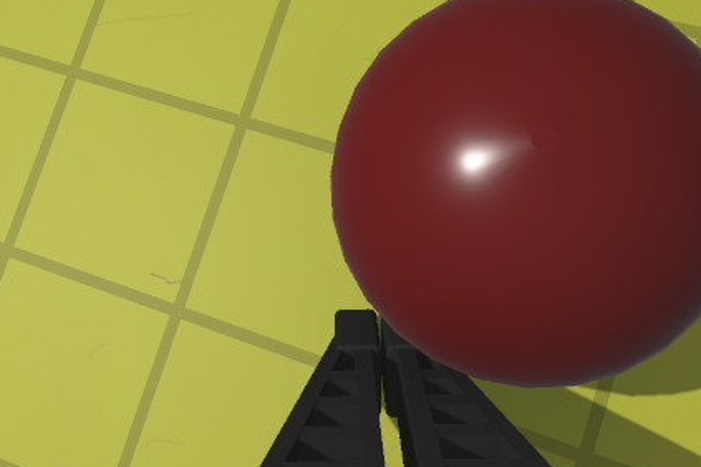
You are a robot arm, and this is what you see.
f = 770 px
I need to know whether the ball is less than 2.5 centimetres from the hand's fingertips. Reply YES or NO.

NO

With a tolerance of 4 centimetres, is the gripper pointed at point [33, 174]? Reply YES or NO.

NO

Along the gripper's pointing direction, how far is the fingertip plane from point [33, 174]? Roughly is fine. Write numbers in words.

three centimetres

